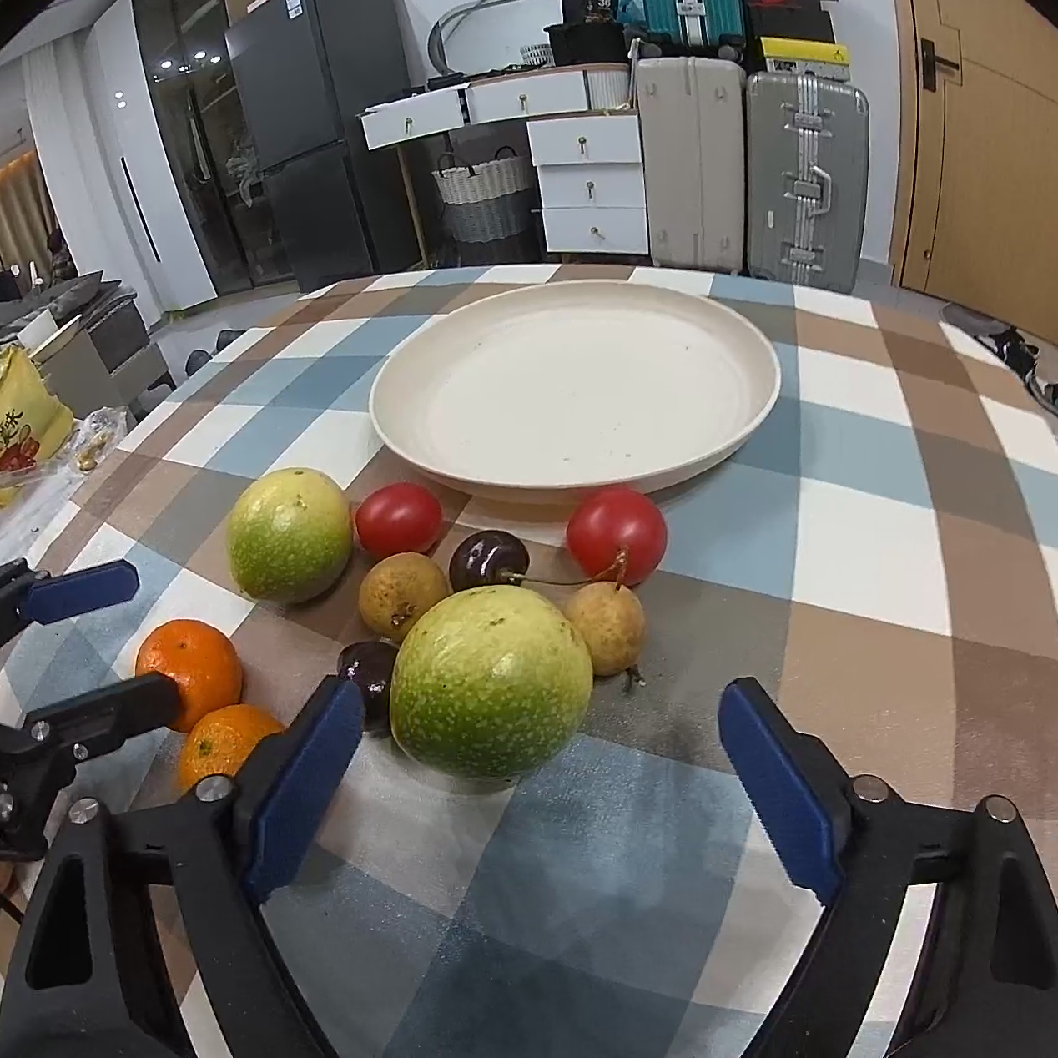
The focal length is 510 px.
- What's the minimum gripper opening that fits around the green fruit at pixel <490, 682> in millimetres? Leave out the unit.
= 51
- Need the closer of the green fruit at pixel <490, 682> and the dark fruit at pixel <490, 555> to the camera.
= green fruit
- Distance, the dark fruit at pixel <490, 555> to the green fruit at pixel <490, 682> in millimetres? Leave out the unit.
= 65
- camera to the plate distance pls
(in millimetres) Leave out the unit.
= 269
